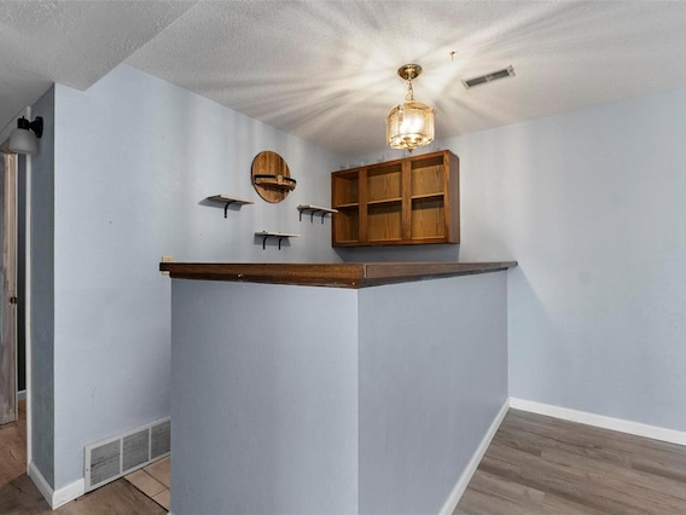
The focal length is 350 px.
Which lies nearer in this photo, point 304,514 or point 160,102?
point 304,514

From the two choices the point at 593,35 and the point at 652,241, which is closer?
the point at 593,35

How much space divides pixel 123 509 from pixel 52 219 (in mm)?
1437

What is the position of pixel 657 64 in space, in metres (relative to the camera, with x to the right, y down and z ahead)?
(1.77, -1.08, 1.90)

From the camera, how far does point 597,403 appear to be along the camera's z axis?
242 cm

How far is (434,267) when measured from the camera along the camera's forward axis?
1.24m

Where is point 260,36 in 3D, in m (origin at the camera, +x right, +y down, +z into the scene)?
(-0.41, -1.09, 1.74)

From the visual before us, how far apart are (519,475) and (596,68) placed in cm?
231

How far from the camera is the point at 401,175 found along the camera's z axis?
320 centimetres

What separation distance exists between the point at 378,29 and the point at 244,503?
204 centimetres

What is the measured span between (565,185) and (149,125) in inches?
113

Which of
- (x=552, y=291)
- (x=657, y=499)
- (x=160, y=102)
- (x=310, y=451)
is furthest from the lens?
(x=552, y=291)

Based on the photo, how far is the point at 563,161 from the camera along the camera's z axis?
2.57m

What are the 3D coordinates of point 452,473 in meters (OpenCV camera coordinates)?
(0.51, 1.00, 1.60)

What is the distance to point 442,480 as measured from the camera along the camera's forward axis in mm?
1496

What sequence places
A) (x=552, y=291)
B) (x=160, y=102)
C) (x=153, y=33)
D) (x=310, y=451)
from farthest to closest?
(x=552, y=291), (x=160, y=102), (x=153, y=33), (x=310, y=451)

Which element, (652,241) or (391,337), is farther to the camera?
(652,241)

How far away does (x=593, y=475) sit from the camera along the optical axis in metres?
1.85

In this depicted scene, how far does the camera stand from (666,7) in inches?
58.0

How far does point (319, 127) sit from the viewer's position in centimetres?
294

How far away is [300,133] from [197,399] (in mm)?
2374

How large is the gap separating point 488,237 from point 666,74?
4.78 ft

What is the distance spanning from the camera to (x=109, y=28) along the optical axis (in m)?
1.35
